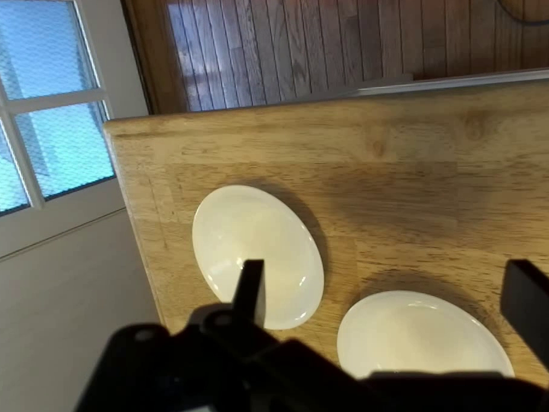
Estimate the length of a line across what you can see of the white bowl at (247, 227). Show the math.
Real span: about 13.3 cm
Opposite edges: (194, 216), (322, 294)
Span in the image = sqrt((322 - 194)^2 + (294 - 216)^2) = 150 px
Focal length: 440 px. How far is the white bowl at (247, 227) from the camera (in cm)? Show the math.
Distance from the camera = focal length * real span / span in the image = 440 * 13.3 / 150 = 39.0 cm
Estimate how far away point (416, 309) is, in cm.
34.3
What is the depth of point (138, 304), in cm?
162.6
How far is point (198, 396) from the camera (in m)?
0.115
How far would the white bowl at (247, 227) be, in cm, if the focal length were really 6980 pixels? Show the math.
Distance from the camera = focal length * real span / span in the image = 6980 * 13.3 / 150 = 618.9 cm
